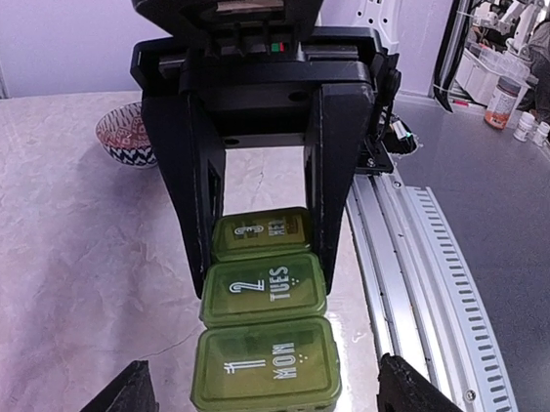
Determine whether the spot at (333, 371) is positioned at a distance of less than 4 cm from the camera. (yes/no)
No.
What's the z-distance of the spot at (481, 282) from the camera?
32.6 cm.
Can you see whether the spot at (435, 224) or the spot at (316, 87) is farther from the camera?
The spot at (435, 224).
